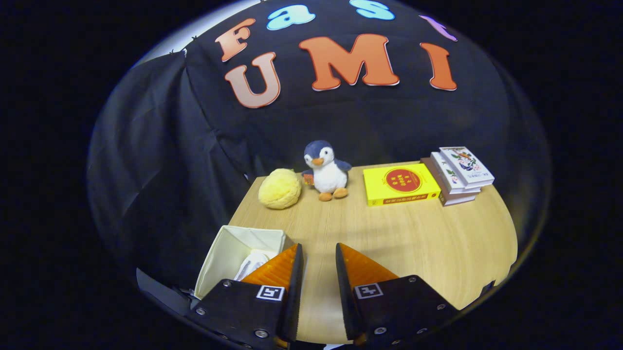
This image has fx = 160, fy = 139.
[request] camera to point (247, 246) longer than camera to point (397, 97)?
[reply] No.
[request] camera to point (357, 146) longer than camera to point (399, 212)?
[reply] Yes.
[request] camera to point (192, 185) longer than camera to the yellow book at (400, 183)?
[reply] Yes.
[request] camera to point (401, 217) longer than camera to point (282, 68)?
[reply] No.
